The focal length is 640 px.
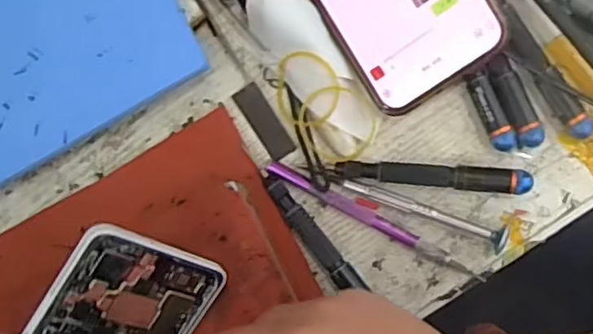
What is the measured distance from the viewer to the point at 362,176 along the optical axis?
0.356 meters

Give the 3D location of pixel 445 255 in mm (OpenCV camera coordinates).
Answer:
(82, 48, 344)

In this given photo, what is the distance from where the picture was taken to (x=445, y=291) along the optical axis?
1.145 feet

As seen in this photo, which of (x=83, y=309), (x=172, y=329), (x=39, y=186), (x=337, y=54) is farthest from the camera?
(x=39, y=186)

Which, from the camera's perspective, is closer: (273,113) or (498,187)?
(498,187)

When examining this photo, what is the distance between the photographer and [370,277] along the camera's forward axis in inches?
14.00

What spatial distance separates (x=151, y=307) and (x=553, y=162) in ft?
0.738

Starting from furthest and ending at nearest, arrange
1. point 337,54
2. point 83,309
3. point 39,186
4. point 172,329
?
1. point 39,186
2. point 337,54
3. point 172,329
4. point 83,309

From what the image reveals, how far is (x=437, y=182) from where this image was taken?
346 millimetres

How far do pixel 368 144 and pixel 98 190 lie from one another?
16.1 cm

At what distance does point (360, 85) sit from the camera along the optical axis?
0.360 metres

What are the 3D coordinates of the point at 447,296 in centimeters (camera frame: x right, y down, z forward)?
(8.5, 7.2, 34.9)

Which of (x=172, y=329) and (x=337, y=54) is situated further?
(x=337, y=54)

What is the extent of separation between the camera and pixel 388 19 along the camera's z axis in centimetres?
34.9

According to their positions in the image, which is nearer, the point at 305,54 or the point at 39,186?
the point at 305,54

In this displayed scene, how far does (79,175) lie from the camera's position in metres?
0.396

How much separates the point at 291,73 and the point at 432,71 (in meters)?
0.079

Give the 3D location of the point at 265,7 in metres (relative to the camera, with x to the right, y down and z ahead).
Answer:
(-0.015, -0.084, 0.351)

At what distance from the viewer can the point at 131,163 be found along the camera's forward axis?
1.273ft

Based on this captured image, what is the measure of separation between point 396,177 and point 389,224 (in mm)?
26

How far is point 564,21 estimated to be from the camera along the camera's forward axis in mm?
335

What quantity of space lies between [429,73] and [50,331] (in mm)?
226

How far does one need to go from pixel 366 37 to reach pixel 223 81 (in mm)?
89
